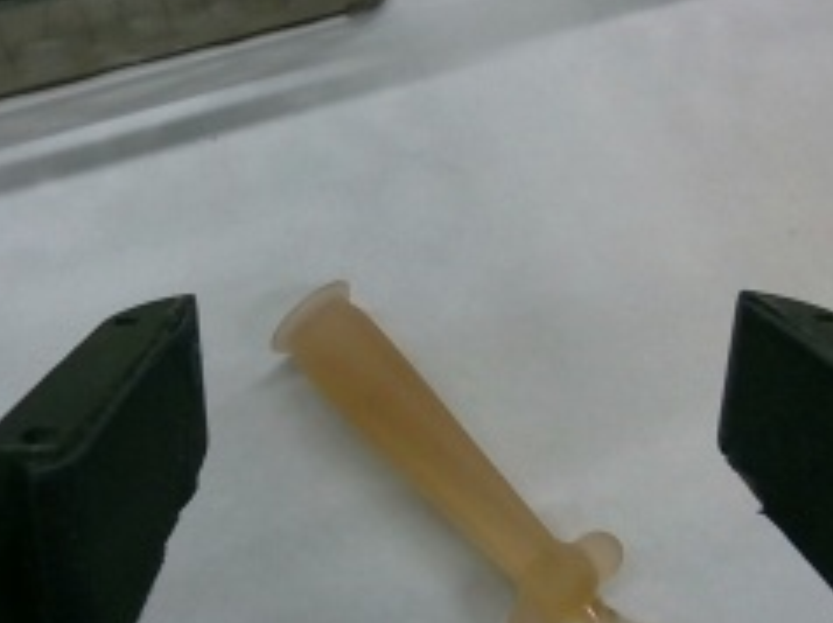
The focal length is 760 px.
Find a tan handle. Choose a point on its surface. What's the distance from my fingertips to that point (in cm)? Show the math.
Where the fingertips would meet: pixel (469, 338), depth ≈ 11.4 cm
Tan handle: pixel (330, 337), depth ≈ 15.7 cm
Forward = object depth - fingertip depth = 15.7 - 11.4 = 4.3 cm
Right of the fingertips ≈ -2.5 cm
Down from the fingertips ≈ 0.3 cm
Total distance = √(forward² + right² + down²) = √(4.3² + (-2.5)² + 0.3²) = 5.0 cm
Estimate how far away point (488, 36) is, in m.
0.208
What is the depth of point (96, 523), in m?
0.067
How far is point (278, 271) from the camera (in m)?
0.177
